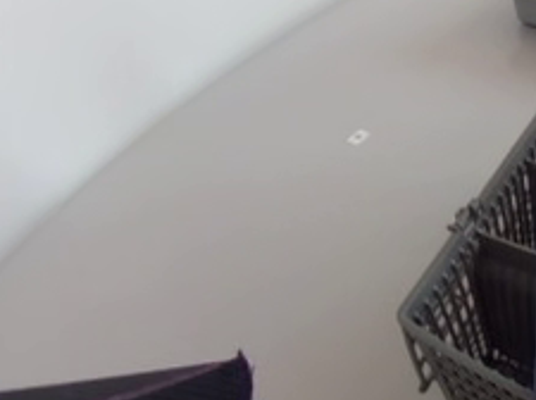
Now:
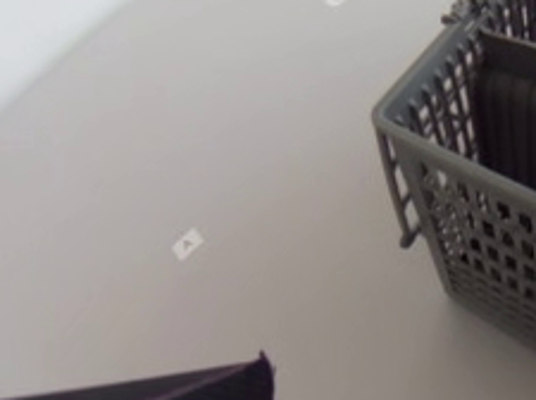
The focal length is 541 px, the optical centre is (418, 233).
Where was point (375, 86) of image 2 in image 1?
[394, 232]
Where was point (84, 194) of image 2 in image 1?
[137, 314]
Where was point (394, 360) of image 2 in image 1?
out of view
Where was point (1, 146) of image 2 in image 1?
[48, 254]
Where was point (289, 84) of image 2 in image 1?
[319, 226]
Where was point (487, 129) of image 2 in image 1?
[484, 301]
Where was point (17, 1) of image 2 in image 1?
[58, 116]
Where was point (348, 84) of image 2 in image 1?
[371, 229]
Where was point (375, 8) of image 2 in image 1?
[392, 151]
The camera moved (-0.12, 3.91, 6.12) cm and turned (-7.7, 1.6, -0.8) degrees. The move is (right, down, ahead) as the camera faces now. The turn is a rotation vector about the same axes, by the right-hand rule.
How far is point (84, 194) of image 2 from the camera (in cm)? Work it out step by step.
Same point in image 1: (137, 314)
Lens distortion: too large to triangulate
Depth ≈ 34.4 cm
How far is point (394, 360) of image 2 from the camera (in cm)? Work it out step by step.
Same point in image 1: out of view, so can't triangulate
Depth ≈ 23.6 cm
